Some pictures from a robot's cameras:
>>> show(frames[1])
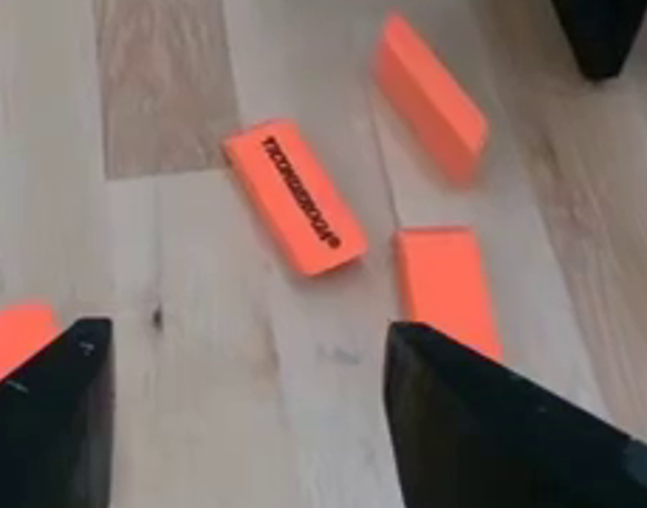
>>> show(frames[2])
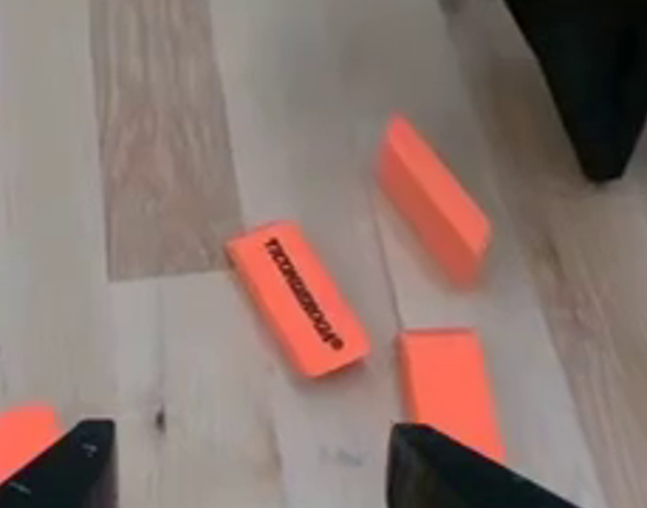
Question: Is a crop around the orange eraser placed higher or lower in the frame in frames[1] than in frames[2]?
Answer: higher

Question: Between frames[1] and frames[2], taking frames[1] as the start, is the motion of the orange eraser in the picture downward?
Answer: yes

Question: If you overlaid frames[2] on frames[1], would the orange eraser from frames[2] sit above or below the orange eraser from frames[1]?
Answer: below

